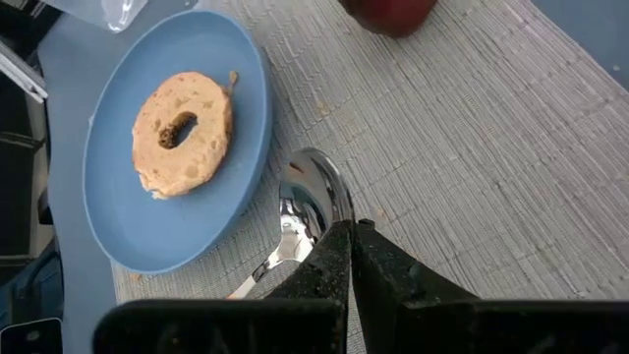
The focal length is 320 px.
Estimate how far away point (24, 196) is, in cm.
210.0
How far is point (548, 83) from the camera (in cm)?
14.9
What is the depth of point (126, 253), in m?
0.233
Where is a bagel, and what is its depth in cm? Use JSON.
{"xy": [175, 166], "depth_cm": 22.7}
